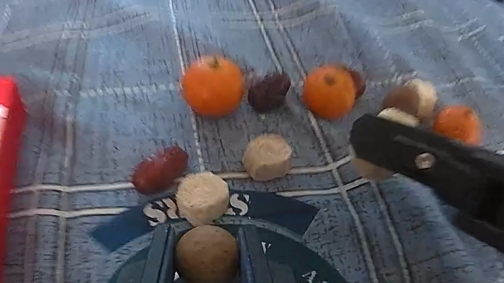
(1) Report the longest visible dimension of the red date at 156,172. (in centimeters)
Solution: That's around 3.0 cm.
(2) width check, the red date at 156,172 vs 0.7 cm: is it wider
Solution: Yes
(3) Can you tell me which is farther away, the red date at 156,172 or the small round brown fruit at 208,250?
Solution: The red date is further away.
